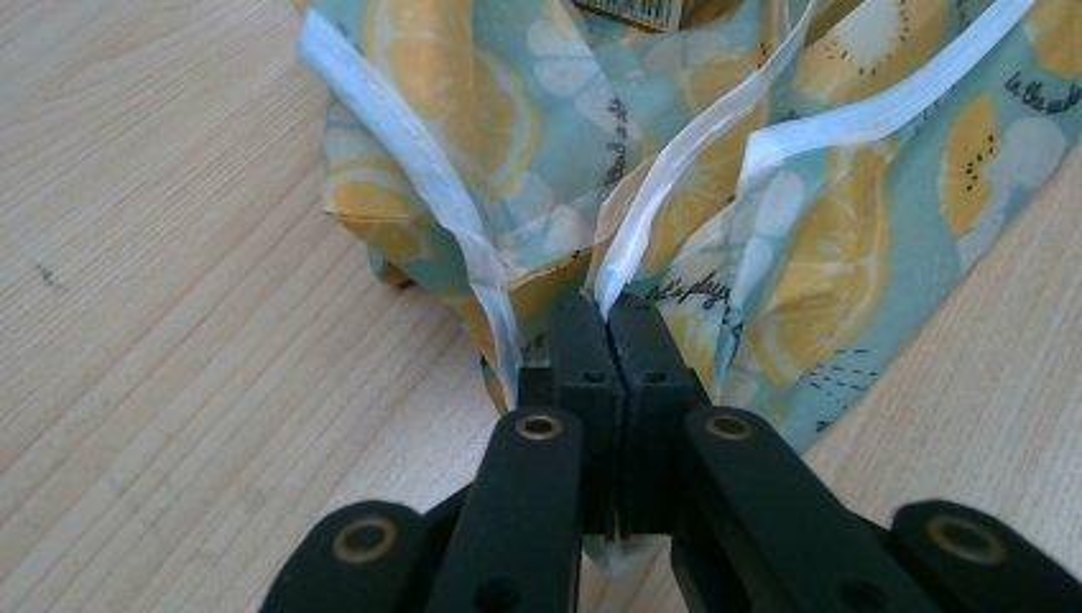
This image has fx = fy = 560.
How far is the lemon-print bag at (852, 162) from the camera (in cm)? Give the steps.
Physical size ≈ 6.5 cm
Edge pixels: (779, 99), (970, 264)
Size in pixels = √((970 − 779)² + (264 − 99)²) = 252 px
Depth = focal length × physical size / size in pixels = 560 × 6.5 / 252 = 14.4 cm
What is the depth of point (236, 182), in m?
0.18
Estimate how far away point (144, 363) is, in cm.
15.4
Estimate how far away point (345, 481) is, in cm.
13.8
